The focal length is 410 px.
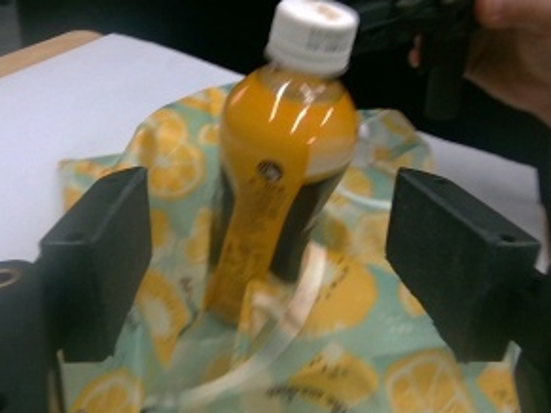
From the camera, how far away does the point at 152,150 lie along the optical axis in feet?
0.712

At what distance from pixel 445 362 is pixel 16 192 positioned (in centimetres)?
28.5

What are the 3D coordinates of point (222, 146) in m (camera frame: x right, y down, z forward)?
(-0.023, -0.026, 0.175)

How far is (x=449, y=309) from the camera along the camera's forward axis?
0.282ft

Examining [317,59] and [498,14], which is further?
[498,14]

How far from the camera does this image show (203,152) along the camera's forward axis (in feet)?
0.789

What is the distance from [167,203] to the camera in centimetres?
20.8

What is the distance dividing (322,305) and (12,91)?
37.9 cm

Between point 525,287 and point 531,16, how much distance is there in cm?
23.4

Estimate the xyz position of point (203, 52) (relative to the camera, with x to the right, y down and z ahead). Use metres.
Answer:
(-0.229, -0.489, 1.283)

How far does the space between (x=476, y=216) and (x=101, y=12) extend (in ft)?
5.078

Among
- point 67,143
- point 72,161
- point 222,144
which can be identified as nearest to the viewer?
point 222,144

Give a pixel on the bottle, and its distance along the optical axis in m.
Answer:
(283,160), 0.159 m

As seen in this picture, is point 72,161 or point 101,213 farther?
point 72,161

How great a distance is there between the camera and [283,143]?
157 mm

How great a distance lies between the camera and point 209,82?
1.507ft

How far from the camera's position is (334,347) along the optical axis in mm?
144

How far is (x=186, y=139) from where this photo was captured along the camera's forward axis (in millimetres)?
239
